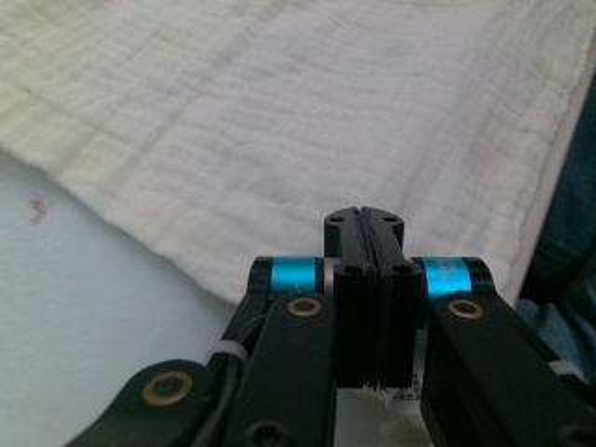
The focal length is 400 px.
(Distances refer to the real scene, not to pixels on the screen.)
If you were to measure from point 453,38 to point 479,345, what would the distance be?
0.170 metres

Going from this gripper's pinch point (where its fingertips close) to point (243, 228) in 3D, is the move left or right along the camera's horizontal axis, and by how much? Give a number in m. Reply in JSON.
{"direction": "left", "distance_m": 0.035}

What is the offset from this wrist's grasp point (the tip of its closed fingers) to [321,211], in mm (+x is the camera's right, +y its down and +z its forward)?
(-9, -10, 16)

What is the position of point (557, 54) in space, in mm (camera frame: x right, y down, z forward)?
(122, -79, 181)

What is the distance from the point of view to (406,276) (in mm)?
75

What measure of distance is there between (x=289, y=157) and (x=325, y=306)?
0.084 m

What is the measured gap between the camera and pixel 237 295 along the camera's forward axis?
4.87 inches

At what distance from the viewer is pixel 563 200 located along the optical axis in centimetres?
26.5

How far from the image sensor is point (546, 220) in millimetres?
273

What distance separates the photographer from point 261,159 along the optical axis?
0.149 metres

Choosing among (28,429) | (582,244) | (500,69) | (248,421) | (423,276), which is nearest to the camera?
(248,421)

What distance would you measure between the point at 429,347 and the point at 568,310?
21.8 cm

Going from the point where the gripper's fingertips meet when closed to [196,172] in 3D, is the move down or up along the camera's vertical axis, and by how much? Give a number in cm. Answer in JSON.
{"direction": "up", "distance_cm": 2.5}

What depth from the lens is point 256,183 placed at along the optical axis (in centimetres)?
14.0

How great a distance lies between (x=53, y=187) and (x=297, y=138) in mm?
88

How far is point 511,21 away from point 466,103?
6.7 cm

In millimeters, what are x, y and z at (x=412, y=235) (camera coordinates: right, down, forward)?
(35, 4, 122)

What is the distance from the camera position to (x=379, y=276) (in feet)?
0.260

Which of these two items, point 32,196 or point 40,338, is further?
point 32,196

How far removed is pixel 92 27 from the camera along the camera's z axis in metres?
0.190

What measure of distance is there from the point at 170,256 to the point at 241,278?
0.96 inches

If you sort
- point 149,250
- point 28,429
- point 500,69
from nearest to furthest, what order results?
point 28,429 < point 149,250 < point 500,69

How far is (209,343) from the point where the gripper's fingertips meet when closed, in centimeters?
5.1

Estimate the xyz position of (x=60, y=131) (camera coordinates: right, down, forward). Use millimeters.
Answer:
(-91, -36, 159)

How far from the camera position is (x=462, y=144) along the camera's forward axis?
0.503 feet

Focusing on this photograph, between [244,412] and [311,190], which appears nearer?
[244,412]
